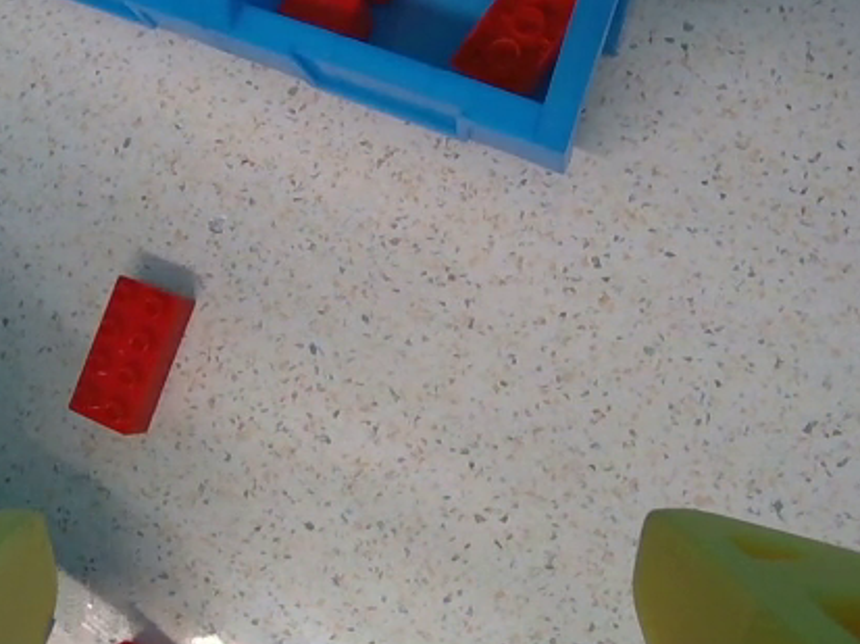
Were the small square red lego at (144, 322) dragged directly toward the gripper, would it drift left or right in this view?
Right.
Seen from the camera, to align the gripper with the small square red lego at (144, 322), should I move the small square red lego at (144, 322) left or right?
Right.
